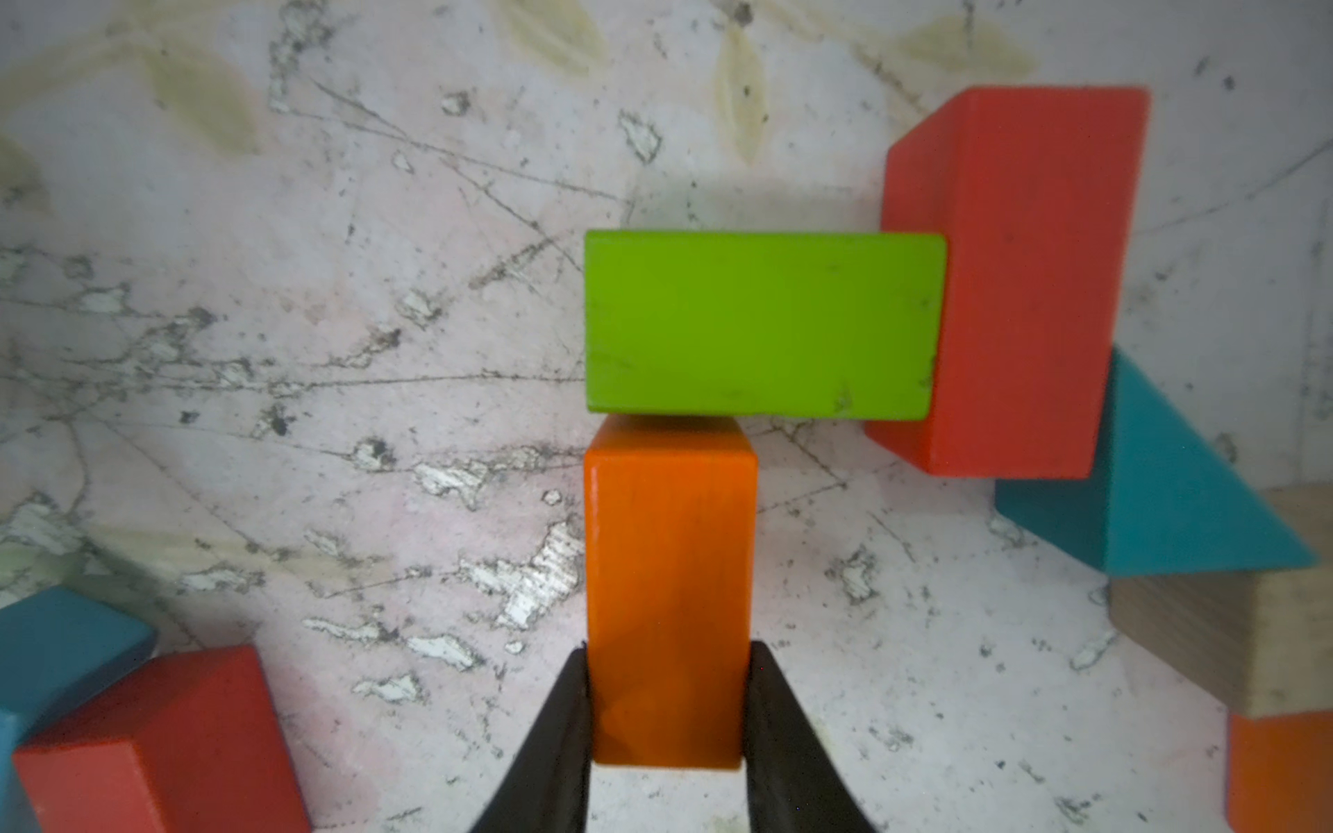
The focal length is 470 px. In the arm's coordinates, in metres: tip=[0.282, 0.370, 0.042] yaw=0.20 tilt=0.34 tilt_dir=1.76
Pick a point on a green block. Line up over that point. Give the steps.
Green block: at (759, 323)
Where the gripper would land: (662, 676)
Offset right in the picture ≈ 0.015 m
Offset up in the picture ≈ 0.066 m
Picture right, in the arm's axes = (cos(yaw), sin(yaw)) = (cos(0.20), sin(0.20)) = (0.980, 0.199)
Picture up, in the arm's axes = (-sin(yaw), cos(yaw)) = (-0.199, 0.980)
Move = offset right * picture right + offset up * picture up = 0.015 * (0.980, 0.199) + 0.066 * (-0.199, 0.980) = (0.002, 0.068) m
Target = tip + move = (0.282, 0.370) + (0.002, 0.068) = (0.284, 0.438) m
Distance to move = sqrt(0.002^2 + 0.068^2) = 0.068 m
Lined up before the move (within 0.02 m)? 0.068 >= 0.02, so no
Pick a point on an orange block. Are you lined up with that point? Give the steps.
Orange block: at (671, 548)
Where the gripper would land: (662, 676)
Offset right in the picture ≈ 0.001 m
Offset up in the picture ≈ 0.029 m
Picture right, in the arm's axes = (cos(yaw), sin(yaw)) = (cos(0.20), sin(0.20)) = (0.980, 0.199)
Picture up, in the arm's axes = (-sin(yaw), cos(yaw)) = (-0.199, 0.980)
Move = offset right * picture right + offset up * picture up = 0.001 * (0.980, 0.199) + 0.029 * (-0.199, 0.980) = (-0.005, 0.029) m
Target = tip + move = (0.282, 0.370) + (-0.005, 0.029) = (0.277, 0.399) m
Distance to move = sqrt((-0.005)^2 + 0.029^2) = 0.029 m
Lined up (within 0.02 m)? 0.029 >= 0.02, so no
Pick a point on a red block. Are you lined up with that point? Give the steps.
Red block: at (1023, 274)
Where the gripper would land: (662, 676)
Offset right in the picture ≈ 0.058 m
Offset up in the picture ≈ 0.074 m
Picture right, in the arm's axes = (cos(yaw), sin(yaw)) = (cos(0.20), sin(0.20)) = (0.980, 0.199)
Picture up, in the arm's axes = (-sin(yaw), cos(yaw)) = (-0.199, 0.980)
Move = offset right * picture right + offset up * picture up = 0.058 * (0.980, 0.199) + 0.074 * (-0.199, 0.980) = (0.042, 0.084) m
Target = tip + move = (0.282, 0.370) + (0.042, 0.084) = (0.324, 0.454) m
Distance to move = sqrt(0.042^2 + 0.084^2) = 0.094 m
Lined up (within 0.02 m)? 0.094 >= 0.02, so no
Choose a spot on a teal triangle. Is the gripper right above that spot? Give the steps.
Teal triangle: at (1168, 491)
Where the gripper would land: (662, 676)
Offset right in the picture ≈ 0.089 m
Offset up in the picture ≈ 0.039 m
Picture right, in the arm's axes = (cos(yaw), sin(yaw)) = (cos(0.20), sin(0.20)) = (0.980, 0.199)
Picture up, in the arm's axes = (-sin(yaw), cos(yaw)) = (-0.199, 0.980)
Move = offset right * picture right + offset up * picture up = 0.089 * (0.980, 0.199) + 0.039 * (-0.199, 0.980) = (0.079, 0.056) m
Target = tip + move = (0.282, 0.370) + (0.079, 0.056) = (0.361, 0.426) m
Distance to move = sqrt(0.079^2 + 0.056^2) = 0.097 m
Lined up (within 0.02 m)? 0.097 >= 0.02, so no
